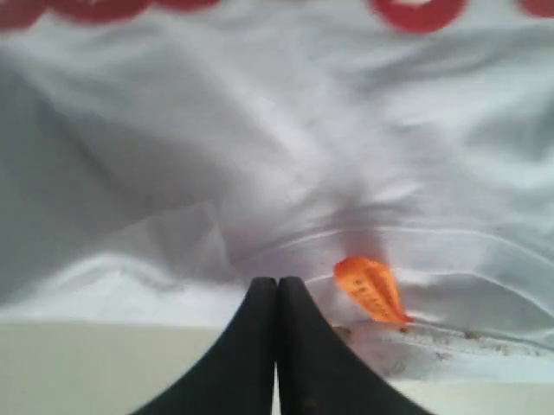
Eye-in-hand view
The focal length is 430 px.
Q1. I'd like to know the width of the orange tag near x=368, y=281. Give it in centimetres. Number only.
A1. 1.8

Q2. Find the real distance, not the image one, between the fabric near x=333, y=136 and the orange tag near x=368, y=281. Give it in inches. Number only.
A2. 2.3

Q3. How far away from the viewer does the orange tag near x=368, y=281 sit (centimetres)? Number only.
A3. 16.3

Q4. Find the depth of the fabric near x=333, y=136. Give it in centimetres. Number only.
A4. 17.0

